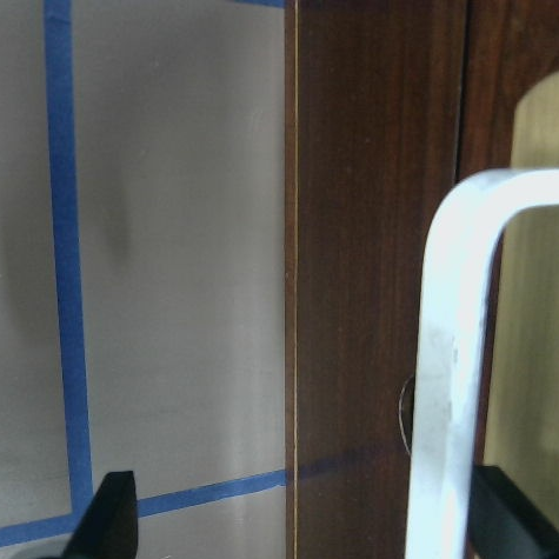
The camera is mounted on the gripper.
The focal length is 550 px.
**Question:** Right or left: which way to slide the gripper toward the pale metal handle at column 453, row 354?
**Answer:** Right.

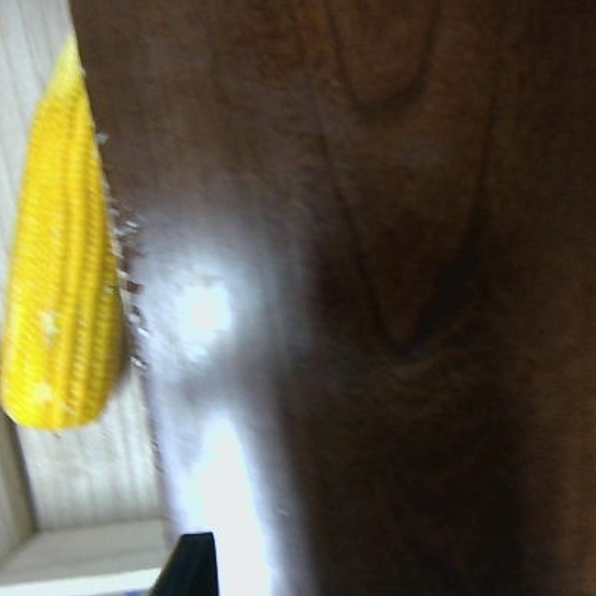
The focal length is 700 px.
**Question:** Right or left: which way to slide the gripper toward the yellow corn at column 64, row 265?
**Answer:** Left.

